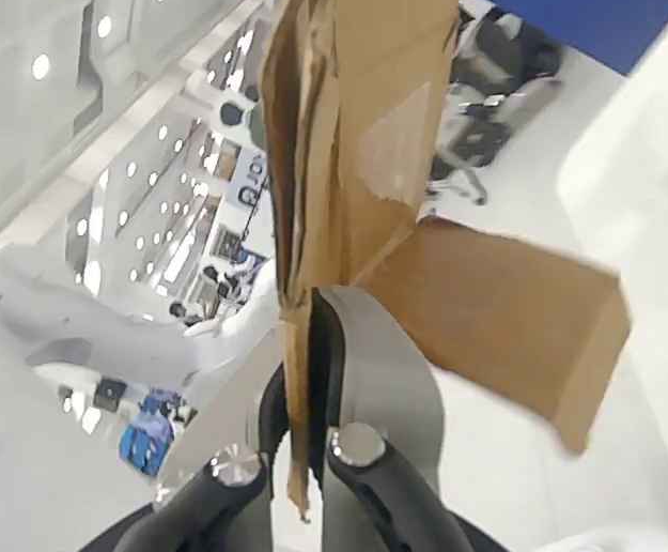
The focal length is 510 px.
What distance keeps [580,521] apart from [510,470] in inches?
11.42

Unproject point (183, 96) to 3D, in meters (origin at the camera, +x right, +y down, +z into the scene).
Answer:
(-1.829, -2.279, 6.445)

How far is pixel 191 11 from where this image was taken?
6.915 metres

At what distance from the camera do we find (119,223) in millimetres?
6302

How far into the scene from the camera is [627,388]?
4.185 ft

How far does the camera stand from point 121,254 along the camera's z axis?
20.807 feet

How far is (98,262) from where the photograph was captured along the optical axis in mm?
6225

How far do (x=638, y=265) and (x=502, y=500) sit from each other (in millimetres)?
1170

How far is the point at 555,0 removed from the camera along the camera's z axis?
1.306 metres

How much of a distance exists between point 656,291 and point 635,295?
0.065ft

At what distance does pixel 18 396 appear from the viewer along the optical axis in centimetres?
39.4

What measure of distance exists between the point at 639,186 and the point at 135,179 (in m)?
6.538

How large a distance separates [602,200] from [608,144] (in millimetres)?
78

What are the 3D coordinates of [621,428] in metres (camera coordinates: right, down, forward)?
(0.680, 0.353, 1.231)

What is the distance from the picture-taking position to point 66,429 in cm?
41.9

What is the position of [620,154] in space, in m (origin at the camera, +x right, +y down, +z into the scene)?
(0.310, -0.131, 0.587)

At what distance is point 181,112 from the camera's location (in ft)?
21.133
